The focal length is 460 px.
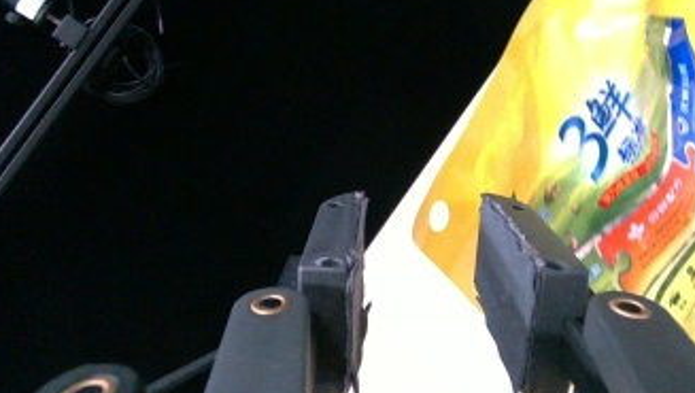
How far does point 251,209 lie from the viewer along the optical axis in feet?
3.439

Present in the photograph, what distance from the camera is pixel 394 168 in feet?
3.801

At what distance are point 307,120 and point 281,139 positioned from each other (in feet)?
0.233

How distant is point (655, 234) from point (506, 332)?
0.412ft

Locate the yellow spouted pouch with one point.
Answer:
[619,143]

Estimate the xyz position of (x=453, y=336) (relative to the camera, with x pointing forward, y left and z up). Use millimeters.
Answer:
(364, -85, -112)

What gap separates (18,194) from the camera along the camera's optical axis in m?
0.859

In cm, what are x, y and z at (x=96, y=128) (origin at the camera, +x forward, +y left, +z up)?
(87.9, 46.1, 12.6)

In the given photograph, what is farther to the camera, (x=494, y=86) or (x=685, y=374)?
(x=494, y=86)

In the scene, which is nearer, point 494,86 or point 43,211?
point 494,86

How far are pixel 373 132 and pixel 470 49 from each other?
1.127ft

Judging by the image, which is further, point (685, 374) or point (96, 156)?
point (96, 156)

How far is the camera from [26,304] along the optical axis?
0.938 m

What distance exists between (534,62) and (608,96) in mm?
32

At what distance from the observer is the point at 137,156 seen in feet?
3.032

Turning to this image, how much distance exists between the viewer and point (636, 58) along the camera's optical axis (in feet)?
0.496

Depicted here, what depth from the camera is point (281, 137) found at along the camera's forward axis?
1.024 meters

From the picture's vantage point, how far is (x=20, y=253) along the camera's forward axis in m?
0.898
